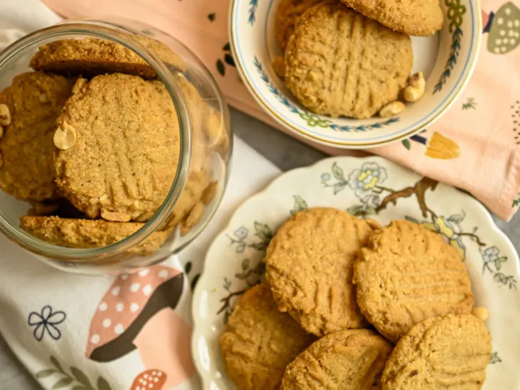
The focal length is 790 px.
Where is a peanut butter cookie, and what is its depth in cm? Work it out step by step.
Location: (101, 57)
Opposite edges: (31, 58), (181, 58)
Size in pixels = 181 − 31 = 150 px
Actual size ≈ 6.6 cm
Distance = focal length × actual size / size in pixels = 790 × 6.6 / 150 = 34.8 cm
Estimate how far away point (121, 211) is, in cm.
34.7
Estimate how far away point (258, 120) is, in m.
0.432
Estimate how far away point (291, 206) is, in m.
0.419
